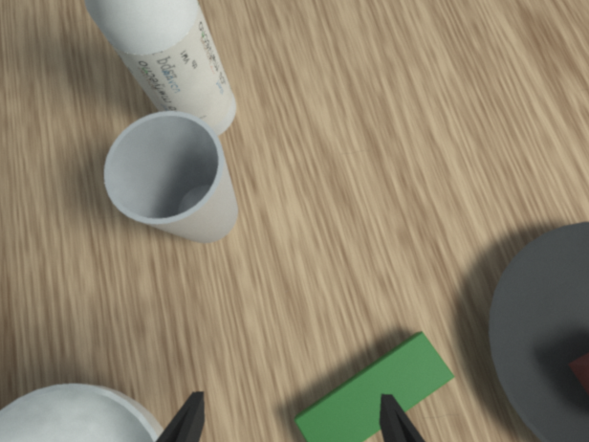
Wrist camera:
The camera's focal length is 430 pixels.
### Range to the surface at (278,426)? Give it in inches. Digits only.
11.0

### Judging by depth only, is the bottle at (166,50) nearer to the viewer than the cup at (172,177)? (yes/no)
Yes

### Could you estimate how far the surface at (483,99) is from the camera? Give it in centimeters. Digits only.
33.3

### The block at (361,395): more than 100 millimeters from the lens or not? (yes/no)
Yes

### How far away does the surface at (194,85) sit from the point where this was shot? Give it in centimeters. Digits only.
27.7

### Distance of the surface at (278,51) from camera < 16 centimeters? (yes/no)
No

